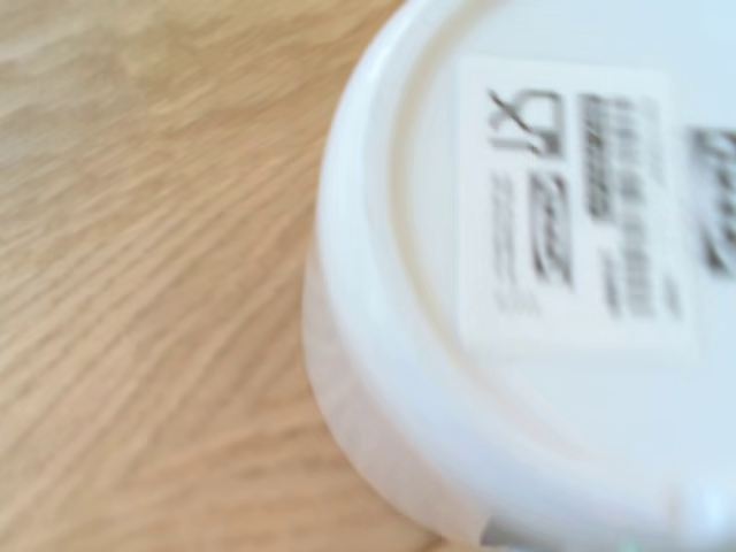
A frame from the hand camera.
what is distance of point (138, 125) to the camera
about 17.3 cm

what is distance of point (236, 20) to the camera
about 18.4 cm

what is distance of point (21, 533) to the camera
about 14.7 cm

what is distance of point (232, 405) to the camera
about 15.8 cm

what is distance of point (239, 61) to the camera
about 18.1 cm

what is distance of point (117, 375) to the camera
about 15.7 cm

